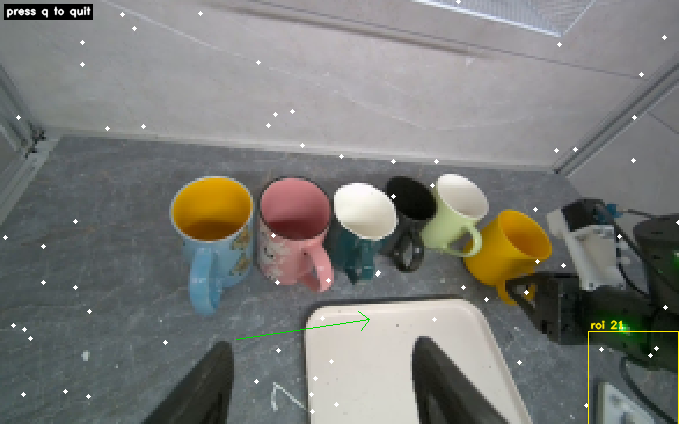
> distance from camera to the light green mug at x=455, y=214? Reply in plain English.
The z-distance from the camera to the light green mug at x=455, y=214 is 394mm.
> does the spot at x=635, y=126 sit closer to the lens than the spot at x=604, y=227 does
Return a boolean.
false
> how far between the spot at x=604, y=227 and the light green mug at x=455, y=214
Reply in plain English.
In the real scene, the spot at x=604, y=227 and the light green mug at x=455, y=214 are separated by 150mm, point to point.
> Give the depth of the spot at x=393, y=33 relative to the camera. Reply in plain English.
The camera sees the spot at x=393, y=33 at a depth of 434mm.
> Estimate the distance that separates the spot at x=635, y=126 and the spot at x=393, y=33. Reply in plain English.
The spot at x=393, y=33 lies at a distance from the spot at x=635, y=126 of about 631mm.
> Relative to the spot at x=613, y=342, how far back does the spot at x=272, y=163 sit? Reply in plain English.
The difference in camera distance, the spot at x=272, y=163 minus the spot at x=613, y=342, is 217mm.
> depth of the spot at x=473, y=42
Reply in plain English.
The camera's distance to the spot at x=473, y=42 comes out to 470mm.
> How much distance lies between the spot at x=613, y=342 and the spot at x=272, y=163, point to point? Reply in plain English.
The distance of the spot at x=613, y=342 from the spot at x=272, y=163 is about 494mm.
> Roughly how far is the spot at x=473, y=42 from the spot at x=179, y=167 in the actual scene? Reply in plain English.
The distance separating the spot at x=473, y=42 and the spot at x=179, y=167 is roughly 542mm.
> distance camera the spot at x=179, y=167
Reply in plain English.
Along the camera's viewing axis, the spot at x=179, y=167 is 442mm out.
